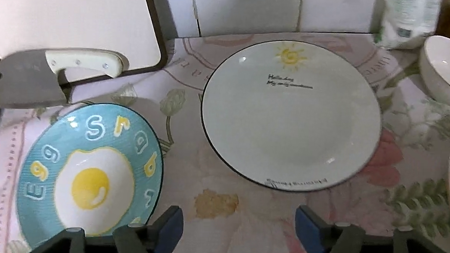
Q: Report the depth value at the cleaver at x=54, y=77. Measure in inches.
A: That's 12.9 in.
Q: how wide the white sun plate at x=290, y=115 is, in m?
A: That'd be about 0.194 m.
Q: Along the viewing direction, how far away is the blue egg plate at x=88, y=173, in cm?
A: Depth: 30.0 cm.
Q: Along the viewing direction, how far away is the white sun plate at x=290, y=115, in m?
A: The depth is 0.317 m.
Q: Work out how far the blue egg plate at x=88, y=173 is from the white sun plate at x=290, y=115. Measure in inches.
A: Close to 9.6 in.
